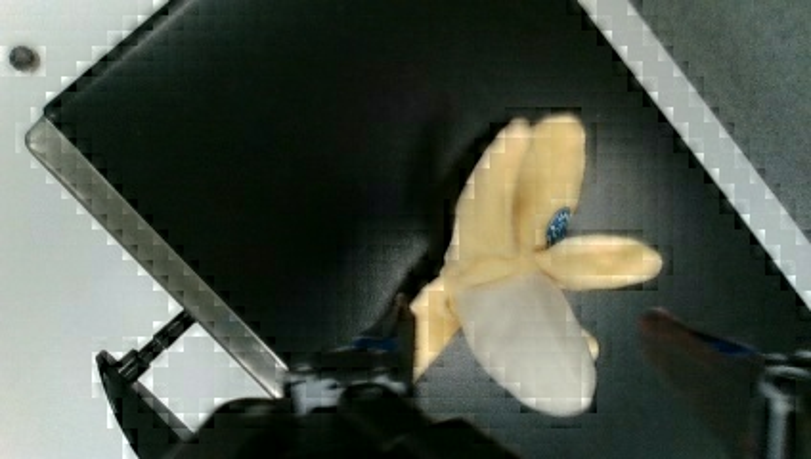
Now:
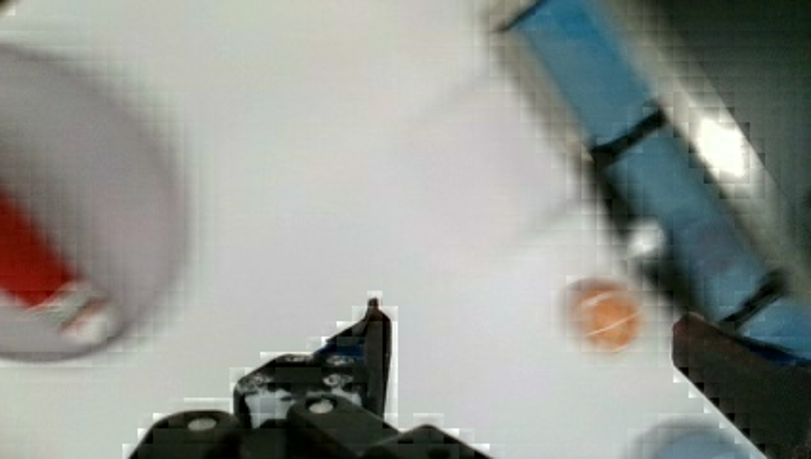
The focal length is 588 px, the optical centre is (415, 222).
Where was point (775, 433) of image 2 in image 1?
on the gripper
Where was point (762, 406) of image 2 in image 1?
on the gripper
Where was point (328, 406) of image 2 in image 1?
on the gripper
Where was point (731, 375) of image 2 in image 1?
on the gripper
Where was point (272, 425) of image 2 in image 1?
on the gripper
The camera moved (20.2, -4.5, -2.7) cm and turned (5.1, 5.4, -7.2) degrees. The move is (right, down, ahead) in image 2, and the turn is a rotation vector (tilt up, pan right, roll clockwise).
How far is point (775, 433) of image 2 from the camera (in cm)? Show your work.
Same point in image 1: it moves with the camera, so can't triangulate
Estimated depth ≈ 12.4 cm
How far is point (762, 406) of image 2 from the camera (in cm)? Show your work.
Same point in image 1: it moves with the camera, so can't triangulate
Estimated depth ≈ 12.9 cm
